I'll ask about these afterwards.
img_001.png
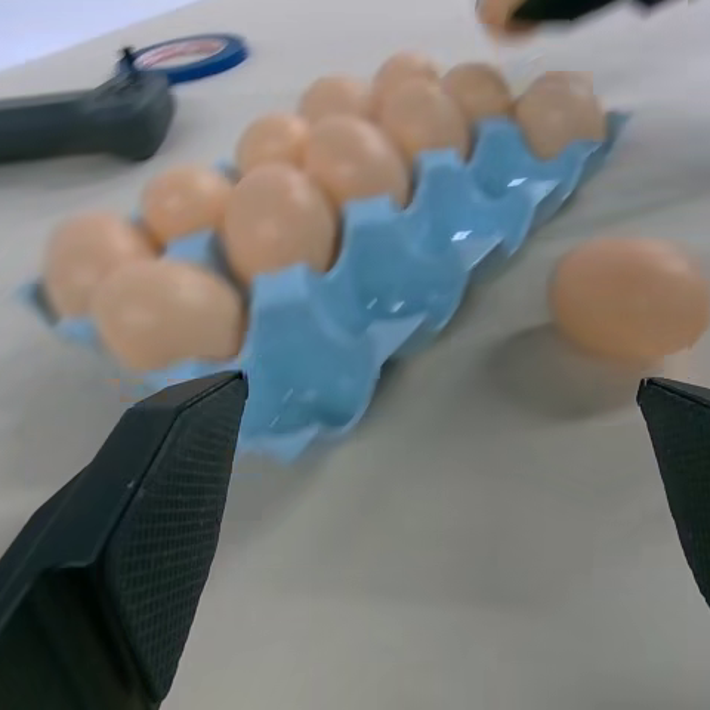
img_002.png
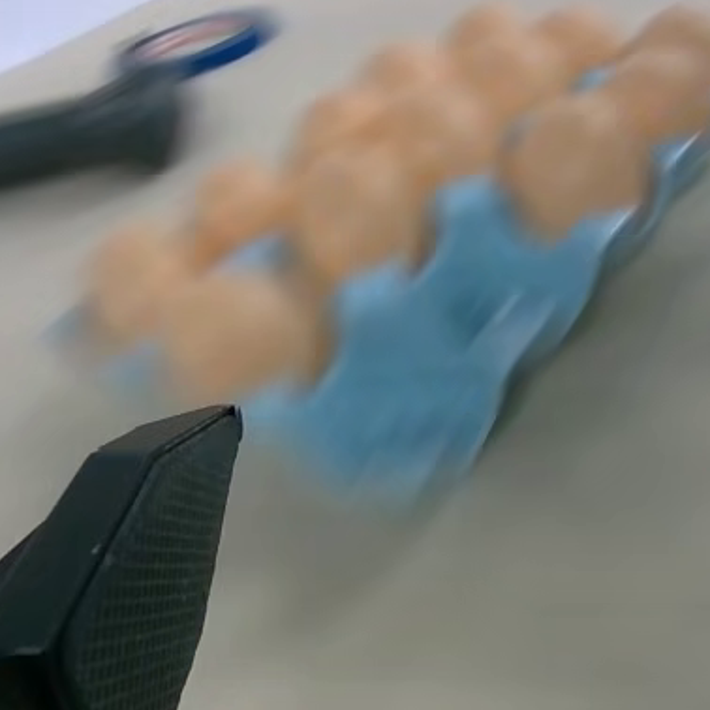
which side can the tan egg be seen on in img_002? right
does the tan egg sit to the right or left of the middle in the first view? left
